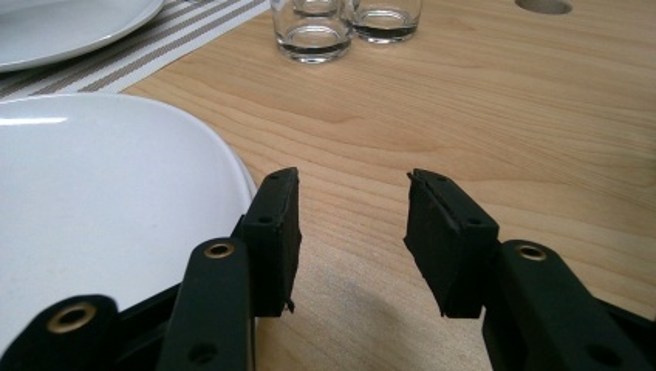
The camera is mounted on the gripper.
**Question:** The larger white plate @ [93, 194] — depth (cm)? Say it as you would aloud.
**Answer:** Fifteen centimetres

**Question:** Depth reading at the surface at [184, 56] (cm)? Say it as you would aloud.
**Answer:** Twenty-five centimetres

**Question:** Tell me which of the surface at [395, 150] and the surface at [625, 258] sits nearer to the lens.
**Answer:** The surface at [625, 258]

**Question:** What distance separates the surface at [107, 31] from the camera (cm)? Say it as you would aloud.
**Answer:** Twenty-seven centimetres

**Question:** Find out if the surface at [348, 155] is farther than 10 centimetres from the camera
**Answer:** Yes

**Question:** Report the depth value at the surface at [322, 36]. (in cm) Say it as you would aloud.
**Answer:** Twenty-three centimetres

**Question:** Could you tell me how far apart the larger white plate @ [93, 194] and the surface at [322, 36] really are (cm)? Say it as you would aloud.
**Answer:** Sixteen centimetres

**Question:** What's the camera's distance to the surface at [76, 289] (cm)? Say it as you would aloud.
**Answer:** Twelve centimetres

